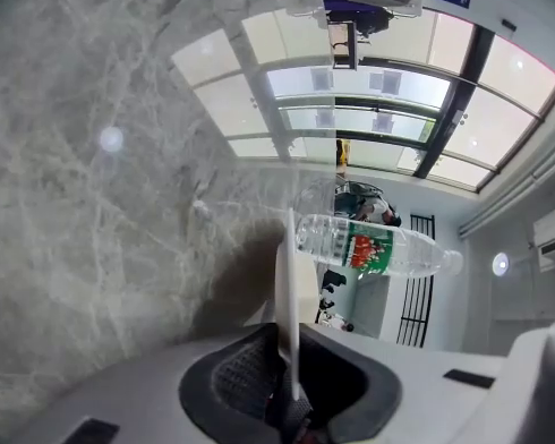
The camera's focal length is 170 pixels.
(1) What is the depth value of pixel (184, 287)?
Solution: Approx. 6.9 cm
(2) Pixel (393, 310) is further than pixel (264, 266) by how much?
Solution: Approx. 340.6 cm
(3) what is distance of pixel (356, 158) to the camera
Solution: Approx. 393.4 cm
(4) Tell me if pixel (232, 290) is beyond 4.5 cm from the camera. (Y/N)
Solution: Y
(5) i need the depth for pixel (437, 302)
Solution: Approx. 321.0 cm
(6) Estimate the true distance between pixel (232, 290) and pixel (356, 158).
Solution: Approx. 461.6 cm
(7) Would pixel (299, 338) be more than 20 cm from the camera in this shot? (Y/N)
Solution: N
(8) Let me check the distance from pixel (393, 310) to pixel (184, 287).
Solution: Approx. 515.6 cm
